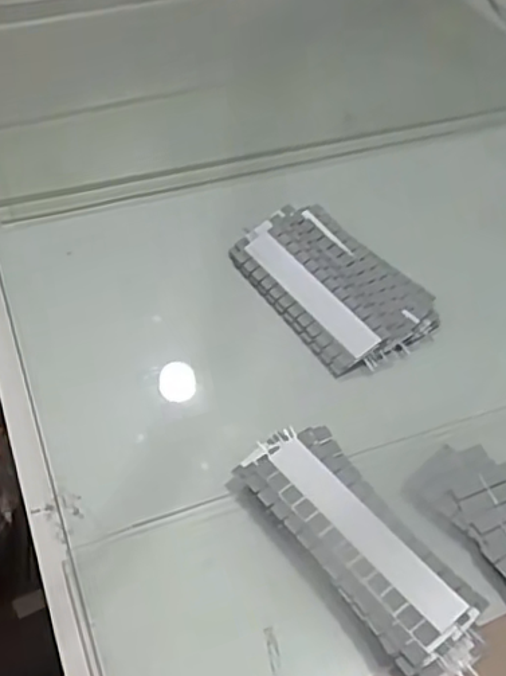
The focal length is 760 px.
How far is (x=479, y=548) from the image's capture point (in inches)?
15.96

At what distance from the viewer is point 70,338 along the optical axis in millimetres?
619

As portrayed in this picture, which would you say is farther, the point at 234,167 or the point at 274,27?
the point at 274,27

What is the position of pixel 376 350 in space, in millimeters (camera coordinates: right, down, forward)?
(79, 8, 493)

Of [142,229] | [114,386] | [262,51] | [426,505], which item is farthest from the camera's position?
[262,51]

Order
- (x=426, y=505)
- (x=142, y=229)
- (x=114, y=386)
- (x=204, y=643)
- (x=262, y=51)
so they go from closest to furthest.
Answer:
(x=204, y=643) → (x=426, y=505) → (x=142, y=229) → (x=114, y=386) → (x=262, y=51)

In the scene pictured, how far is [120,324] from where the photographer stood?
63.3cm

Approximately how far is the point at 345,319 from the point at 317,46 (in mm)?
379

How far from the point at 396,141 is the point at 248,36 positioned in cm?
21.0

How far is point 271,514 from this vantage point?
407mm

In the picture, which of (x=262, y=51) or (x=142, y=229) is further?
(x=262, y=51)

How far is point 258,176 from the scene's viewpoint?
0.63 metres

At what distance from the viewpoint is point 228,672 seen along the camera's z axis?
36.1 cm

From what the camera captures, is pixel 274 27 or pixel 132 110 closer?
pixel 132 110

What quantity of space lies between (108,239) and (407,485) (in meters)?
0.29

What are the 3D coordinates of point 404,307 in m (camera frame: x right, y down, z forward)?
(0.102, -0.021, 0.520)

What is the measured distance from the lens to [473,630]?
371 mm

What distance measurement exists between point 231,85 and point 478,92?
0.768ft

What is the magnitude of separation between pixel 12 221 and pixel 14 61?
0.30 metres

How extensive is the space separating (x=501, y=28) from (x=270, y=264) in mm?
451

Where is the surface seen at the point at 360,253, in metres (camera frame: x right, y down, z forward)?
(0.076, -0.060, 0.548)

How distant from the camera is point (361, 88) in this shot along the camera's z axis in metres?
0.73

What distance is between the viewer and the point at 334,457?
1.403ft
